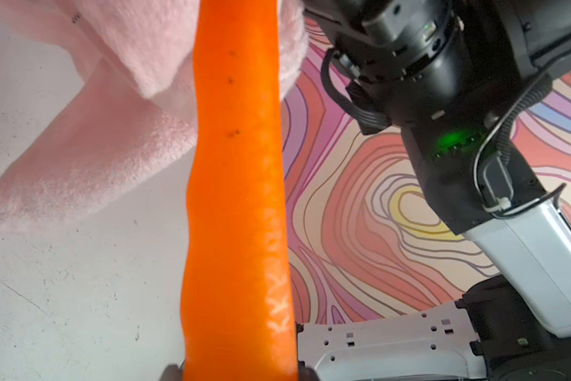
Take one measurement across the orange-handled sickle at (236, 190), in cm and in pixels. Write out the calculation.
True span ≈ 2.1 cm
Edge pixels: (188, 190), (284, 191)
Apparent span = √((284 - 188)² + (191 - 190)²) = 96 px
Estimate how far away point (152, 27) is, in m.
0.10
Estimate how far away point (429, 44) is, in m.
0.17
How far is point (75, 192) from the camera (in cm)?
16.7
